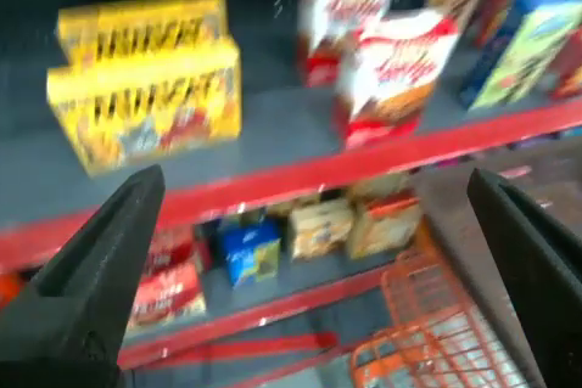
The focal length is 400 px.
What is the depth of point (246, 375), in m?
1.11
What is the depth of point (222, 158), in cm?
46.1
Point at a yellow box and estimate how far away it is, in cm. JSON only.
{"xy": [141, 106], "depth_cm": 39.1}
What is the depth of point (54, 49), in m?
0.56
